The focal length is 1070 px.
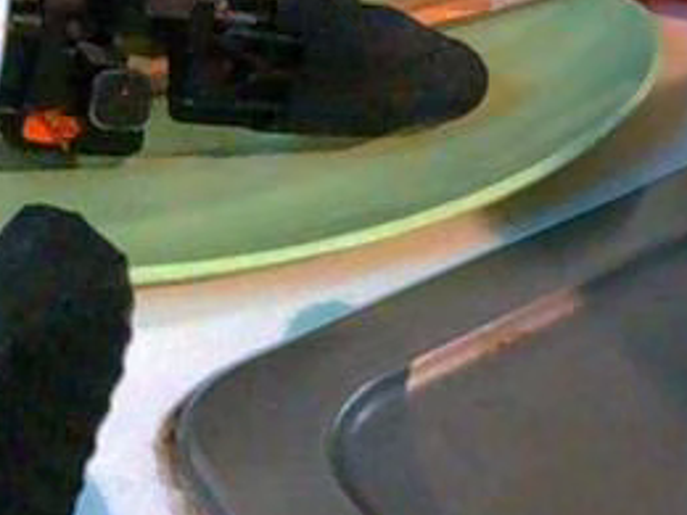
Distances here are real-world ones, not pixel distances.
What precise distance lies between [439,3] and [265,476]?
14.6cm

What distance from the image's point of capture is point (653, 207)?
0.226 meters

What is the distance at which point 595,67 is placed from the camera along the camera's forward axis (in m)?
0.254

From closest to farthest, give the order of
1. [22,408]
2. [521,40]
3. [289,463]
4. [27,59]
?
[22,408] < [289,463] < [27,59] < [521,40]

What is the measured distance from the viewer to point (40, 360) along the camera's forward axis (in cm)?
7.9

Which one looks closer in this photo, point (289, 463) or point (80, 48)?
point (289, 463)

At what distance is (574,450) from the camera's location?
17.7cm

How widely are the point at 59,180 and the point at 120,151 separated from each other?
0.022 m

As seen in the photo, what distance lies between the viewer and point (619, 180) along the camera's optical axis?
0.775ft

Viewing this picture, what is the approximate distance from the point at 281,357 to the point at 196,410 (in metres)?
0.018

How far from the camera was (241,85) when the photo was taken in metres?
0.214

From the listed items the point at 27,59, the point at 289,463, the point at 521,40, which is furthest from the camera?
the point at 521,40

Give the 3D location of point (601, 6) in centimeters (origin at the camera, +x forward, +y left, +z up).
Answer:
(27.4, -6.8, 6.6)

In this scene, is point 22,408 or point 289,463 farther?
point 289,463

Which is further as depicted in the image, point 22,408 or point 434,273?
point 434,273

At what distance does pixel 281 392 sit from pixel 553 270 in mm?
61

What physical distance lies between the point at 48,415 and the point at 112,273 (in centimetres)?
1.9

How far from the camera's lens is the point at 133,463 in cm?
17.9

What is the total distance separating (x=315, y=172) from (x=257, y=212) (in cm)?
2.0

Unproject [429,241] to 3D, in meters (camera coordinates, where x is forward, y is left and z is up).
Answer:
(0.218, -0.018, 0.003)

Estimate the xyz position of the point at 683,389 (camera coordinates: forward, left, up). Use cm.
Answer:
(18.8, -6.0, -2.3)

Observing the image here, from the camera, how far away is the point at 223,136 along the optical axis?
25.1cm

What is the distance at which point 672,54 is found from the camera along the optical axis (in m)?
0.283
